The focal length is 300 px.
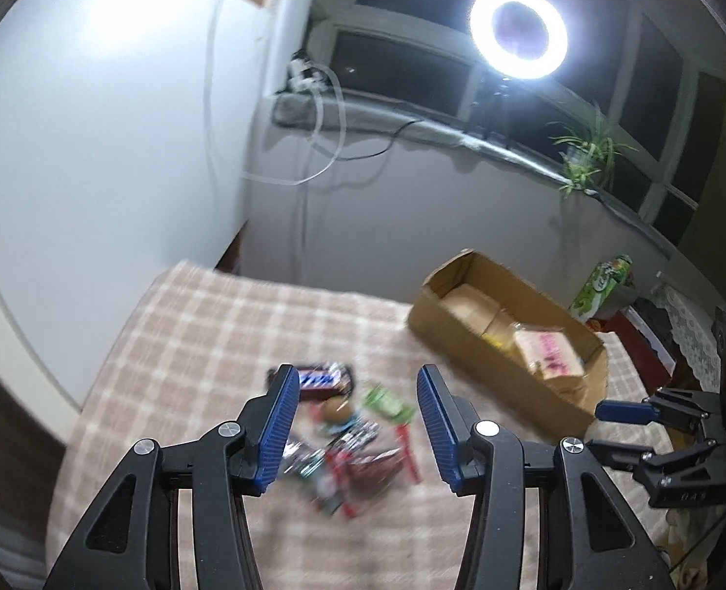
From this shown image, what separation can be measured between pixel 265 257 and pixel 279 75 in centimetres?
49.6

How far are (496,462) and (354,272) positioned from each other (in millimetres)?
771

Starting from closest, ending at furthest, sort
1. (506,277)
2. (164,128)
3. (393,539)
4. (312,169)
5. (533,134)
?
(393,539) → (164,128) → (506,277) → (312,169) → (533,134)

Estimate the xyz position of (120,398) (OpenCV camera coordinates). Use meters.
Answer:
(-0.220, 0.095, 0.194)

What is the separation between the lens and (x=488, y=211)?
70.4 centimetres

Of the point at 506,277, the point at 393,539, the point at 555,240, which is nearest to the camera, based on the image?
the point at 393,539

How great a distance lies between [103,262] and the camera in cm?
21.0

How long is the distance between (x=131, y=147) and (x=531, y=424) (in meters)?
0.52

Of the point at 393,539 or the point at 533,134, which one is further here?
the point at 533,134

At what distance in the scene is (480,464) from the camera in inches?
2.53

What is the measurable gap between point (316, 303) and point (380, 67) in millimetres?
1276

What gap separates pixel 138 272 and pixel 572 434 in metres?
0.53

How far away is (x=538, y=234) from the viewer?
0.74 m

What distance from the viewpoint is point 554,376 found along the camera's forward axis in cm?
29.0

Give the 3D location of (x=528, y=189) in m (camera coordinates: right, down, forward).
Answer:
(0.430, -0.273, 0.658)

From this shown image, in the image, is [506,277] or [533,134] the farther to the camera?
[533,134]

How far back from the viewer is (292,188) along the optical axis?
672 millimetres

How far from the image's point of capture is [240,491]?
0.202 ft

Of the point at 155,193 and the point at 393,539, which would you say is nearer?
the point at 393,539

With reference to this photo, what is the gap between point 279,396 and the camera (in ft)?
0.31

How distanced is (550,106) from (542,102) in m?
0.05

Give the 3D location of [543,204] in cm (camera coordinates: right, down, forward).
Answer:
(49.0, -24.4, 68.3)

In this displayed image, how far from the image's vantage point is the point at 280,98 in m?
0.53
